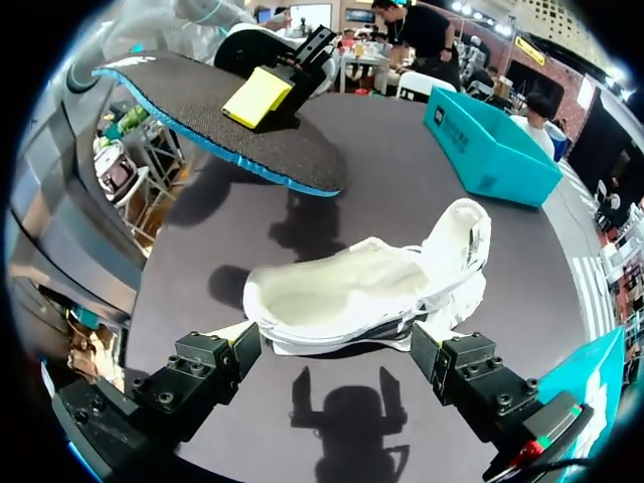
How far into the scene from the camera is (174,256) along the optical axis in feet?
0.955

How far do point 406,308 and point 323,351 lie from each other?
0.395 feet

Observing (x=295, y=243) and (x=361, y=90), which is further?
(x=361, y=90)

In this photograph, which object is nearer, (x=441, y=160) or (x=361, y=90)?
(x=441, y=160)

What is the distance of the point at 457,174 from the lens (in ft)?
1.387

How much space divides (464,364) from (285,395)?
21.8cm

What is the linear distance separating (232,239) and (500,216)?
53.1 centimetres

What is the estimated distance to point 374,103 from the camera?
0.642 m

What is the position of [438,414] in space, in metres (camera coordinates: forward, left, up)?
(0.182, -0.128, -0.210)

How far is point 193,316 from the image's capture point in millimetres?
242

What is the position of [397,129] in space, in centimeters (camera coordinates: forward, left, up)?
(52.5, -17.8, 34.1)

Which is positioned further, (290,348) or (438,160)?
(438,160)

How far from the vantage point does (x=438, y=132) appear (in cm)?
48.7

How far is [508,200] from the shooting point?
1.281ft

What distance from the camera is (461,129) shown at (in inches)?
14.73

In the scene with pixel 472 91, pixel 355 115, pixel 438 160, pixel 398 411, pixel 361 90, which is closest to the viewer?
pixel 398 411

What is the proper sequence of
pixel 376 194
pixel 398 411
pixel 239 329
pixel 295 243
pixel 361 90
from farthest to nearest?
pixel 361 90 → pixel 376 194 → pixel 295 243 → pixel 398 411 → pixel 239 329

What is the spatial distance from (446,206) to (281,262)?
0.313 meters

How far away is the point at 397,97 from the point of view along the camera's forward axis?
1.188m

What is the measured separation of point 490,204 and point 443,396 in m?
0.461

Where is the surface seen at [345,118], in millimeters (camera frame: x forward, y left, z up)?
(551, -28, 387)

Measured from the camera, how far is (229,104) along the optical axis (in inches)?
3.07

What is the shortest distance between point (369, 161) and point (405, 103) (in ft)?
1.656
